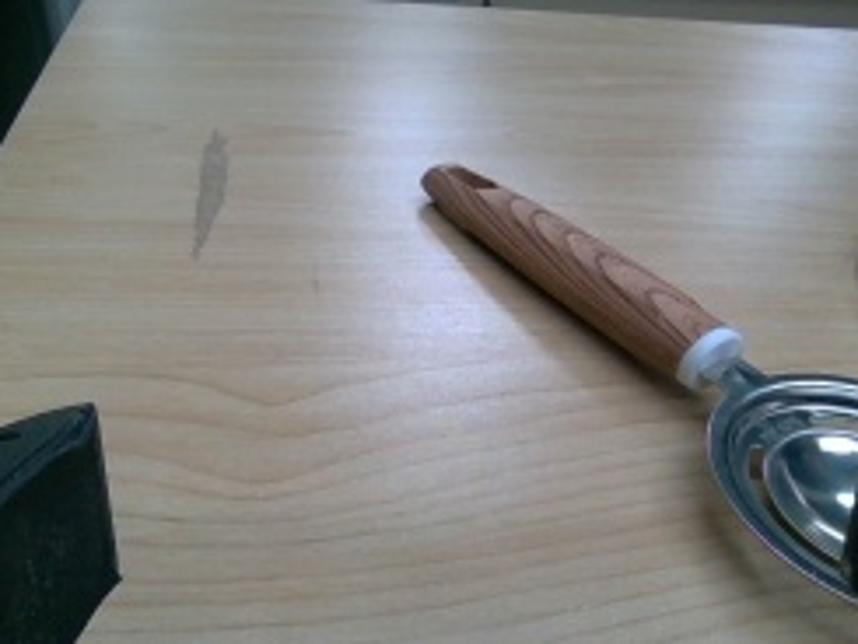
Prompt: Scanning sideways across the image, starting from which edge, left or right, would the handle turn up later?
Response: left

Prompt: Would the test x < width / 2 evaluate to true for the handle?
Response: no

